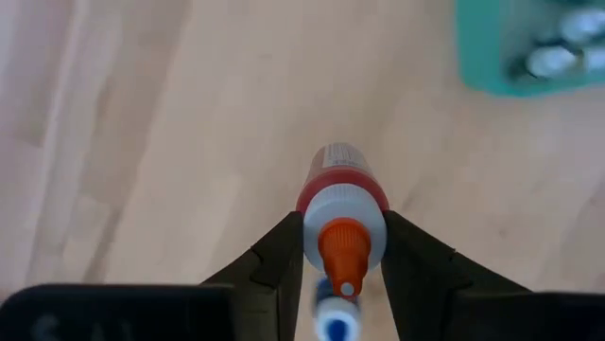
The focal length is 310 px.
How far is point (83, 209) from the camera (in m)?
0.287
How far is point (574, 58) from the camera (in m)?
0.237
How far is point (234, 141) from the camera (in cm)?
26.7
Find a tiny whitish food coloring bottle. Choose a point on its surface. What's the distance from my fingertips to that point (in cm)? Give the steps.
Where the fingertips would meet: at (333, 227), depth ≈ 11.0 cm
Tiny whitish food coloring bottle: at (343, 203), depth ≈ 9.5 cm
Forward = object depth − fingertip depth = 9.5 − 11.0 = -1.5 cm
Right of the fingertips ≈ 0.2 cm
Down from the fingertips ≈ -1.0 cm
Distance = √(forward² + right² + down²) = √((-1.5)² + 0.2² + (-1.0)²) = 1.8 cm
